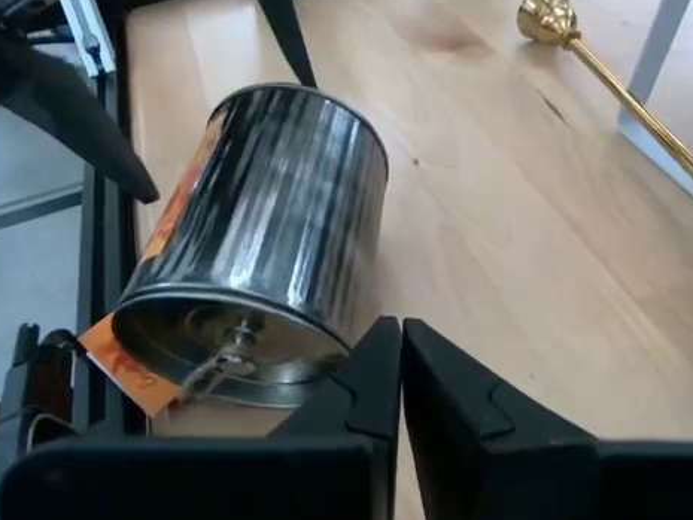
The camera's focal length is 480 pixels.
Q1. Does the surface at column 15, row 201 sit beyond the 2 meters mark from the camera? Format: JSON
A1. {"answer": false}

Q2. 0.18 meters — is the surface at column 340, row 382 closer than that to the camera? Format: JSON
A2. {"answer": true}

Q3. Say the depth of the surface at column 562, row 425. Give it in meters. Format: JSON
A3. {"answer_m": 0.061}

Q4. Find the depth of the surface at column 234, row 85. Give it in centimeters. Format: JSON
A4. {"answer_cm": 32.1}

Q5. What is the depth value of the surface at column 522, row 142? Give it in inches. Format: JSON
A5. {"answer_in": 9.8}

